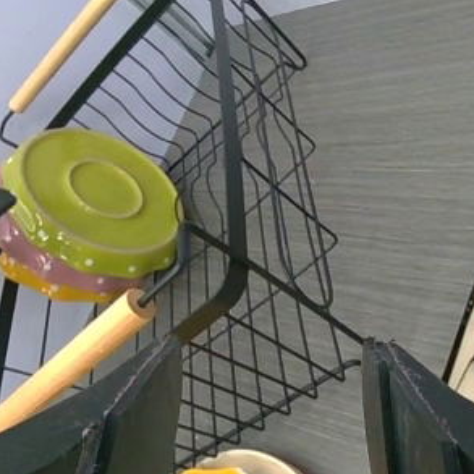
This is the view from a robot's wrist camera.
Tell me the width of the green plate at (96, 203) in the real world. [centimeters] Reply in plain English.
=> To fit around the green plate at (96, 203), the fingers should spread 17.0 cm.
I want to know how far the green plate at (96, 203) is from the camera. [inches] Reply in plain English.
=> The green plate at (96, 203) has a depth from the camera of 24.6 in.
